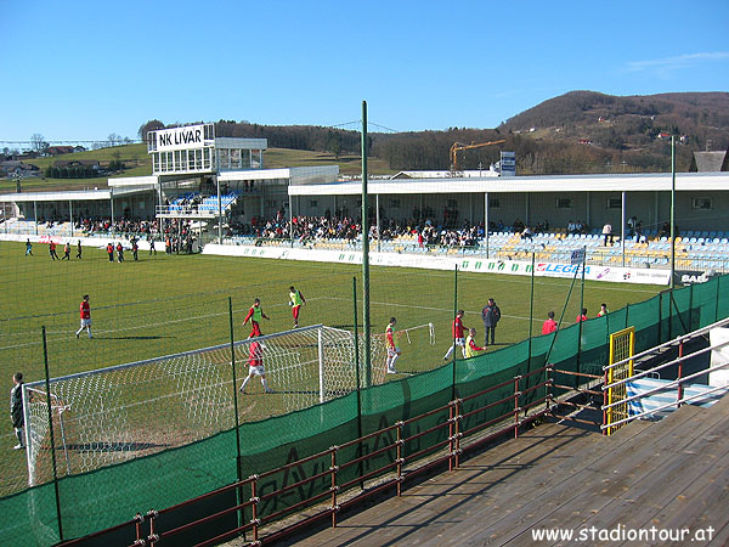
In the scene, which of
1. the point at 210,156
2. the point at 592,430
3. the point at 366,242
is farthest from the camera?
the point at 210,156

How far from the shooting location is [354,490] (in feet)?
31.5

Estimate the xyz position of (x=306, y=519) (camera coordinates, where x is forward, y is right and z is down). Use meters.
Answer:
(8.66, -0.74, 3.15)

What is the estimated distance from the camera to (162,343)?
21094 mm

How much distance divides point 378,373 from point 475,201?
3261 cm

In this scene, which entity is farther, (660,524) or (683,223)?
(683,223)

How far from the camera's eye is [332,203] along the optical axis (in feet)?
183

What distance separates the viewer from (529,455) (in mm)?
10820

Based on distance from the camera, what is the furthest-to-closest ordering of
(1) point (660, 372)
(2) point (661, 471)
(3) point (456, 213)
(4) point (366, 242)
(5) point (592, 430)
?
(3) point (456, 213), (1) point (660, 372), (5) point (592, 430), (4) point (366, 242), (2) point (661, 471)

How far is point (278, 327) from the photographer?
22797 millimetres

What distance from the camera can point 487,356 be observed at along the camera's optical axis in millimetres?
12133

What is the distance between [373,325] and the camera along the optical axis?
74.9 ft

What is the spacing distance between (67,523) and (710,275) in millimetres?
29311

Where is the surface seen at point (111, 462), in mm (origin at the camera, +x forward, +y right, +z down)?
(11109, -4167, 3108)

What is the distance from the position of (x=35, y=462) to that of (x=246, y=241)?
42.6m

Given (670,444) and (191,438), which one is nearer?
(670,444)

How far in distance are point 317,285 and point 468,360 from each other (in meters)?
22.8

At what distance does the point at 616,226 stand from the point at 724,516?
116ft

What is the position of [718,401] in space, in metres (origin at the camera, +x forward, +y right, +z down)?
(11.31, 5.93, 2.15)

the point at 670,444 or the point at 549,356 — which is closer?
the point at 670,444

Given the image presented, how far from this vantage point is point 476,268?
37.7 meters

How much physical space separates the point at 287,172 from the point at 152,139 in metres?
18.2

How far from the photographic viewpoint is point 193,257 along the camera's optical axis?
51094 millimetres
